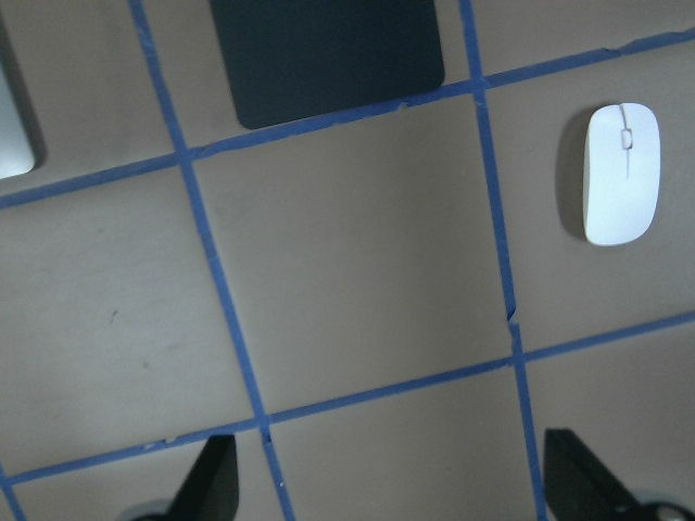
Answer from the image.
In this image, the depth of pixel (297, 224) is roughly 41.6 cm.
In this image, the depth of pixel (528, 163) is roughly 41.3 cm.
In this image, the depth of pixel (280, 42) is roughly 38.0 cm.
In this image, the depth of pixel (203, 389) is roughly 45.0 cm.
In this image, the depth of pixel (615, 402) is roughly 47.5 cm.
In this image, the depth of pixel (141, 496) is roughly 47.4 cm.
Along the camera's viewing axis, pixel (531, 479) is 49.1 cm out.
